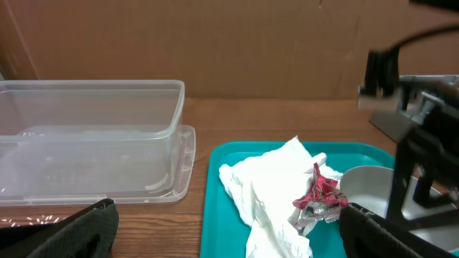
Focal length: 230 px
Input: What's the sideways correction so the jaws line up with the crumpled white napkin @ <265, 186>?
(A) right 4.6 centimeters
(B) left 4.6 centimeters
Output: A
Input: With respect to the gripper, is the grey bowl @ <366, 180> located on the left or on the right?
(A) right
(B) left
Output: A
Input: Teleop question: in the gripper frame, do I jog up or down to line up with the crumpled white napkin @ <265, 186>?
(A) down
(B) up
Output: A
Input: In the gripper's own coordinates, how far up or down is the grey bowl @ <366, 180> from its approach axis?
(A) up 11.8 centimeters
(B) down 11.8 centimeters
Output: B
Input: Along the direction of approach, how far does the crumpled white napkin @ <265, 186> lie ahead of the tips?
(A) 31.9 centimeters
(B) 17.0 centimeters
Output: B
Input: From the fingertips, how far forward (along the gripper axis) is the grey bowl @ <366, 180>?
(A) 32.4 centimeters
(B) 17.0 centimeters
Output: B
